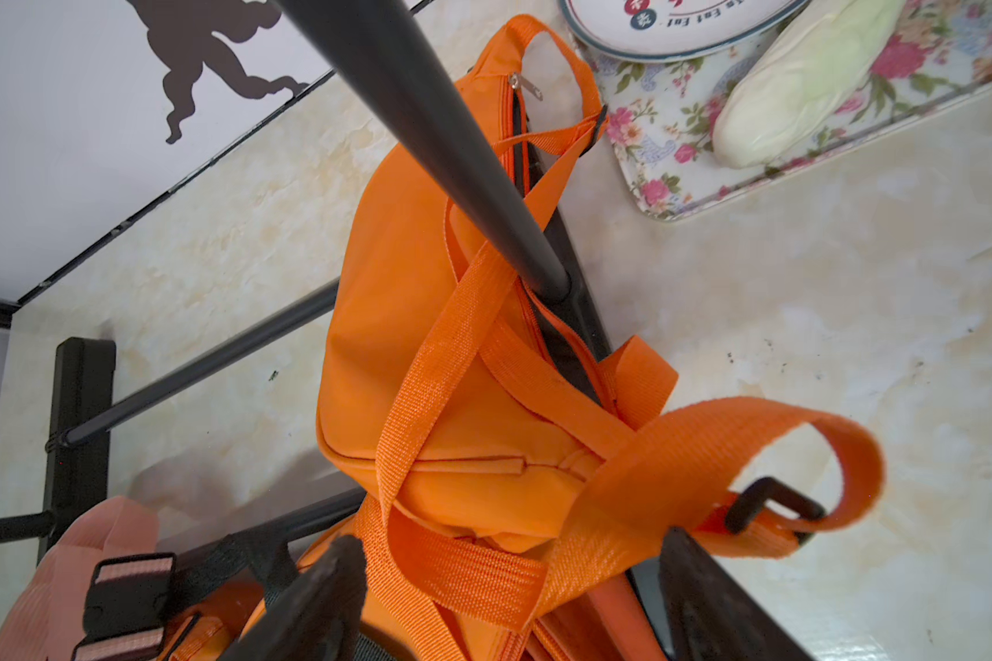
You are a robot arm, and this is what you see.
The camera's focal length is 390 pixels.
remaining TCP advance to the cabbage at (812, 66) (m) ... 0.206
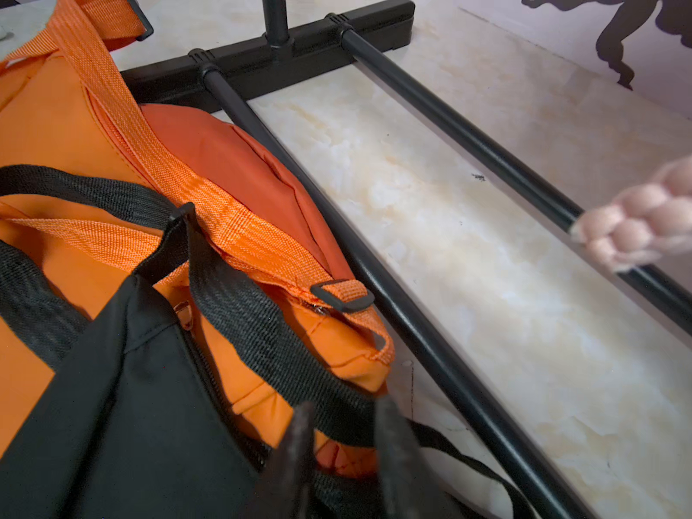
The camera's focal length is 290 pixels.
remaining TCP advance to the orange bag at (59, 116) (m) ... 0.135
